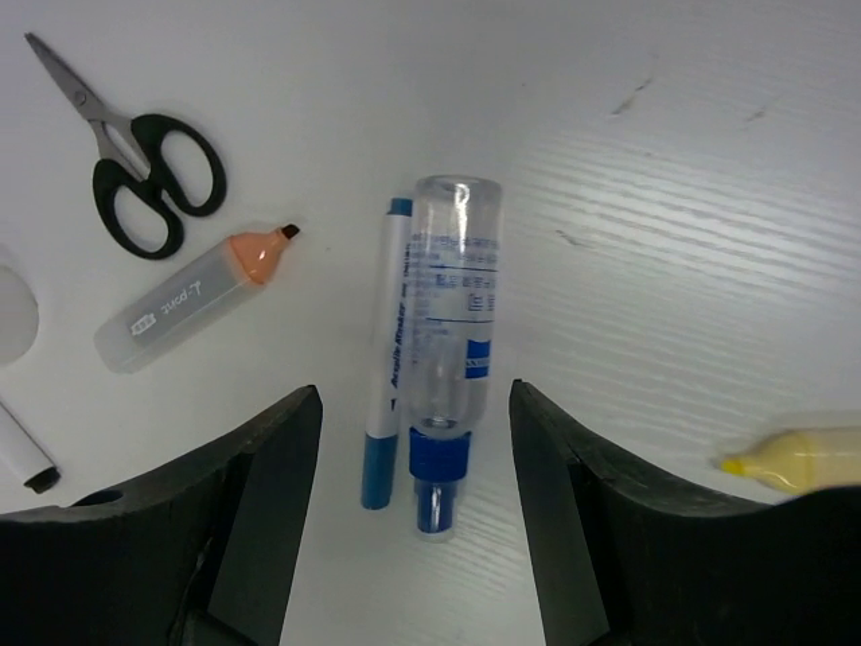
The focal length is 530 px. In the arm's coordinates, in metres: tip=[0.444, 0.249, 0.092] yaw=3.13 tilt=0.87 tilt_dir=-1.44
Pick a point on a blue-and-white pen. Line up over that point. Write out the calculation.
Blue-and-white pen: pixel (390, 335)
Where the gripper would land: (434, 380)
Gap right in the picture ≈ -0.021 m
Gap up in the picture ≈ 0.015 m
Picture right, in the arm's axes = (cos(yaw), sin(yaw)) = (cos(3.13), sin(3.13)) = (-1.000, 0.012)
Picture up, in the arm's axes = (-sin(yaw), cos(yaw)) = (-0.012, -1.000)
Move = gap right · picture right + gap up · picture up = -0.021 · (-1.000, 0.012) + 0.015 · (-0.012, -1.000) = (0.021, -0.015) m
Target = tip + move = (0.444, 0.249) + (0.021, -0.015) = (0.465, 0.234) m
Length of the move = √(0.021² + (-0.015)²) = 0.026 m
Lined up before moving (within 0.02 m)? 0.026 ≥ 0.02, so no
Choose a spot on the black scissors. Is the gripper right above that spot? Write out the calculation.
Black scissors: pixel (115, 171)
Where the gripper would land: (434, 380)
Gap right in the picture ≈ -0.140 m
Gap up in the picture ≈ 0.085 m
Picture right, in the arm's axes = (cos(yaw), sin(yaw)) = (cos(3.13), sin(3.13)) = (-1.000, 0.012)
Picture up, in the arm's axes = (-sin(yaw), cos(yaw)) = (-0.012, -1.000)
Move = gap right · picture right + gap up · picture up = -0.140 · (-1.000, 0.012) + 0.085 · (-0.012, -1.000) = (0.139, -0.087) m
Target = tip + move = (0.444, 0.249) + (0.139, -0.087) = (0.583, 0.162) m
Length of the move = √(0.139² + (-0.087)²) = 0.164 m
Lined up (within 0.02 m)? 0.164 ≥ 0.02, so no
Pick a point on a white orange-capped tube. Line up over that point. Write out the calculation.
White orange-capped tube: pixel (237, 268)
Where the gripper would land: (434, 380)
Gap right in the picture ≈ -0.080 m
Gap up in the picture ≈ 0.042 m
Picture right, in the arm's axes = (cos(yaw), sin(yaw)) = (cos(3.13), sin(3.13)) = (-1.000, 0.012)
Picture up, in the arm's axes = (-sin(yaw), cos(yaw)) = (-0.012, -1.000)
Move = gap right · picture right + gap up · picture up = -0.080 · (-1.000, 0.012) + 0.042 · (-0.012, -1.000) = (0.079, -0.043) m
Target = tip + move = (0.444, 0.249) + (0.079, -0.043) = (0.523, 0.206) m
Length of the move = √(0.079² + (-0.043)²) = 0.090 m
Lined up before moving (within 0.02 m)? 0.090 ≥ 0.02, so no
